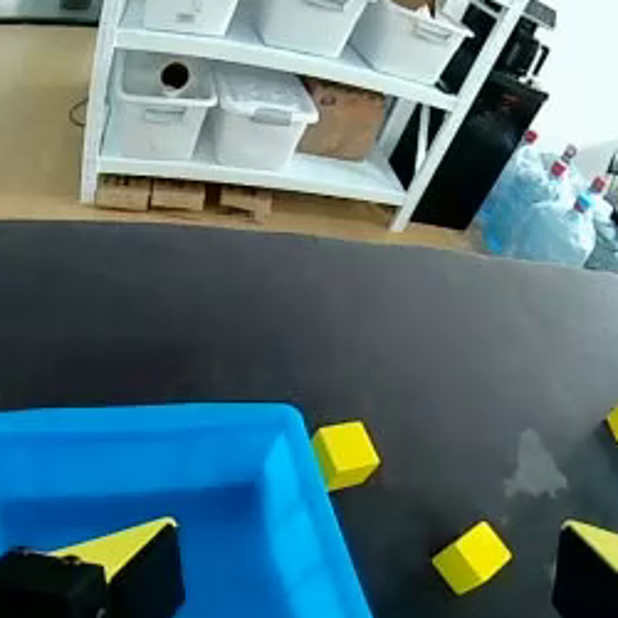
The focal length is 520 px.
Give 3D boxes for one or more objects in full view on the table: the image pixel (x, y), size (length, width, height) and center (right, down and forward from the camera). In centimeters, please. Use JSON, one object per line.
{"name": "yellow cube", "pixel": [478, 554], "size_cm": [3.4, 3.2, 2.9], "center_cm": [9.4, 15.2, 27.7]}

